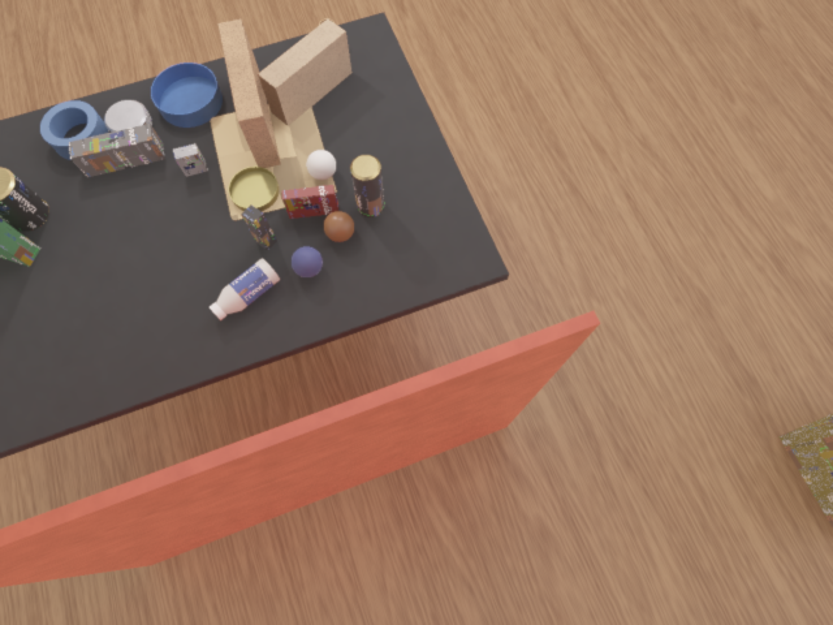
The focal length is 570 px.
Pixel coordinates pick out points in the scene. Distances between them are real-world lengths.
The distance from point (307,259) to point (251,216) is 4.7 inches.
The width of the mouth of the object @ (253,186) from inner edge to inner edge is 3.6 inches.
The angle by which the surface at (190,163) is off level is 89 degrees.
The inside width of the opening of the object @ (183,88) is 5.2 inches.
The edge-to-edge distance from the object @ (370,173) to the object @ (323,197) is 1.4 inches.
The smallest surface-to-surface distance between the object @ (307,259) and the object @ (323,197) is 3.3 inches.
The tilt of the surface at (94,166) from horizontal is 90 degrees.
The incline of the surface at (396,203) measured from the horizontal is 0 degrees.
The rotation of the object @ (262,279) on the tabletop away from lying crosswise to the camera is 44 degrees.
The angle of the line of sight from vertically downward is 21 degrees.
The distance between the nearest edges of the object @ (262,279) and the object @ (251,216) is 1.2 inches.
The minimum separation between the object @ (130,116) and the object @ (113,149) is 0.7 inches.
